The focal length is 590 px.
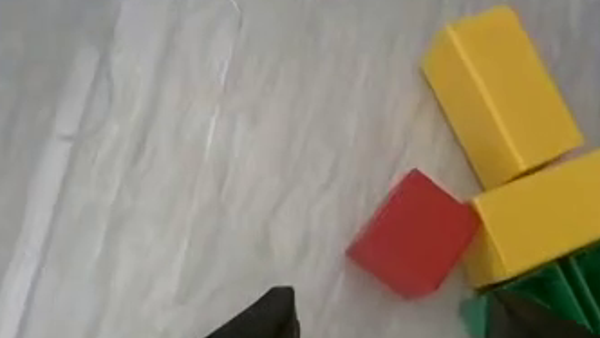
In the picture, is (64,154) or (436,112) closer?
(64,154)

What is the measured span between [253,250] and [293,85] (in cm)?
6.7

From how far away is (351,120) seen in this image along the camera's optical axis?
0.231 meters

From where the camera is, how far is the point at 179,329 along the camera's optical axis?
0.646 ft

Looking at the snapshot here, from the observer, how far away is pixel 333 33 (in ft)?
0.794

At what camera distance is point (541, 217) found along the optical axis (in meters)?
0.194

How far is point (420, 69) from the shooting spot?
0.797 ft

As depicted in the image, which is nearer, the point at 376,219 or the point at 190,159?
the point at 376,219

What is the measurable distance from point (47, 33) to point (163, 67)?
44 mm

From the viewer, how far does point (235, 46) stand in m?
0.234

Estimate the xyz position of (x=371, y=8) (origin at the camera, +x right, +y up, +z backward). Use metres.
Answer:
(0.030, 0.066, -0.249)

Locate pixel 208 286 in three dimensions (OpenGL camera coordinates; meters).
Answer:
(-0.032, -0.041, -0.203)

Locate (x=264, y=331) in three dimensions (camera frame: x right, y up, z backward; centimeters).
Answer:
(-0.5, -2.4, -8.4)

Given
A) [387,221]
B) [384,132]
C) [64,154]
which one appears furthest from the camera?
[384,132]

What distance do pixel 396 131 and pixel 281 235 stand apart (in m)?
0.063

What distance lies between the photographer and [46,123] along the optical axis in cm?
21.3

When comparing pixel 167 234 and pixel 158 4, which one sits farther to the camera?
pixel 158 4

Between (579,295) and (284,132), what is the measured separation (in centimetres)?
12.1

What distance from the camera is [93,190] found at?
0.682ft

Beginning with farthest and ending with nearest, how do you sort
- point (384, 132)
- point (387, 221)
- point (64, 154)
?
1. point (384, 132)
2. point (64, 154)
3. point (387, 221)

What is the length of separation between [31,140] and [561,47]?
219mm

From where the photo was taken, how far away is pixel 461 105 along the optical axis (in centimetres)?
22.0

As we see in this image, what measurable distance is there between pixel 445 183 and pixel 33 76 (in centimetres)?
15.9
